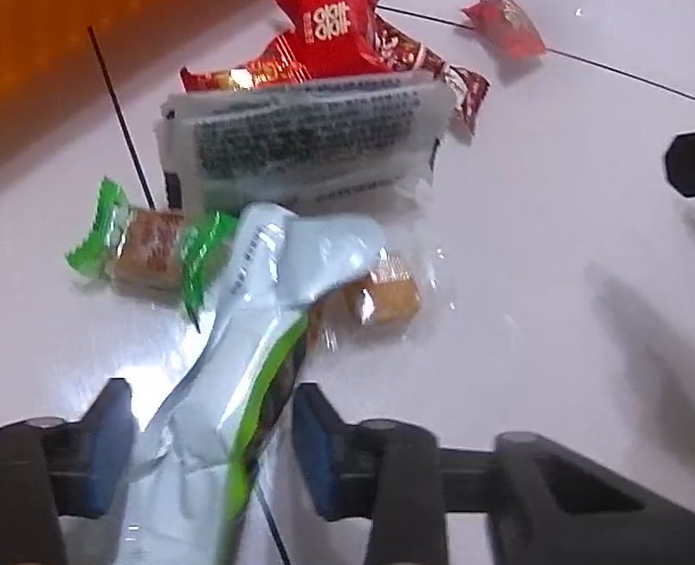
Q1. depth from camera for the orange tray seen at (28, 64)
Use m. Reply in plain English.
A1. Looks like 0.211 m.

Q2. From the camera's point of view, is point (425, 118) more than 0.26 m away? Answer yes or no.
A2. no

Q3. How much distance separates the camera from the white-and-green wrapper seen at (261, 332), in m? Reply in plain English.
A3. I'd say 0.156 m.

Q4. What depth would a depth sensor at the camera report for point (52, 54), in m? Reply in plain English.
A4. About 0.221 m.

